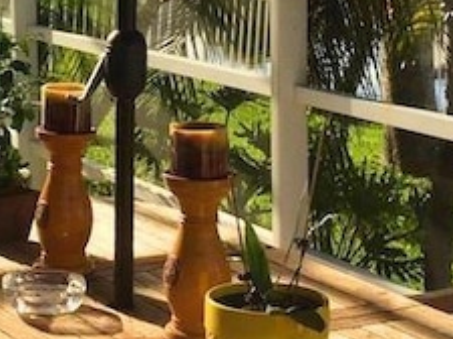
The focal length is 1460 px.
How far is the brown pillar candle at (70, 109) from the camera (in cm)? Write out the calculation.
Opposite edges: (41, 109), (92, 109)
Real size: about 9.3 cm
Size in the image = 92 - 41 = 51 px
Depth = focal length * real size / size in the image = 1460 * 9.3 / 51 = 266.2 cm
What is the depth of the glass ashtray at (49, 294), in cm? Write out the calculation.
Opposite edges: (2, 287), (86, 287)
Real size: about 14.2 cm
Size in the image = 86 - 2 = 84 px
Depth = focal length * real size / size in the image = 1460 * 14.2 / 84 = 246.8 cm
